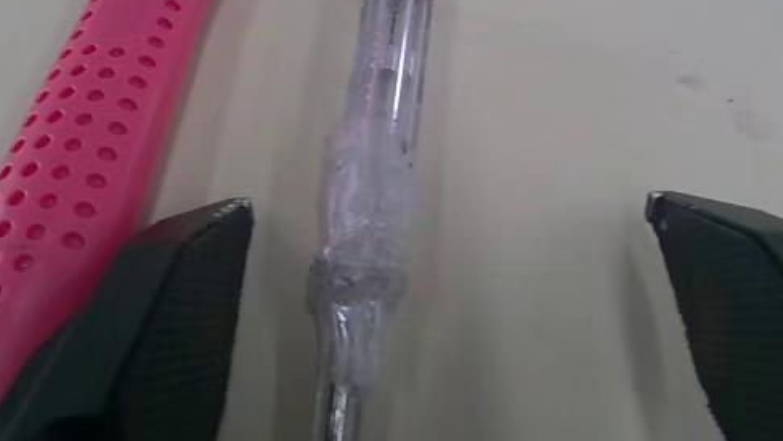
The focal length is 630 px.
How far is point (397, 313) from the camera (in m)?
0.099
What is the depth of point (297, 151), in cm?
11.2
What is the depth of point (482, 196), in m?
0.109
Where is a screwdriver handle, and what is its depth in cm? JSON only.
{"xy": [63, 199], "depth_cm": 9.2}
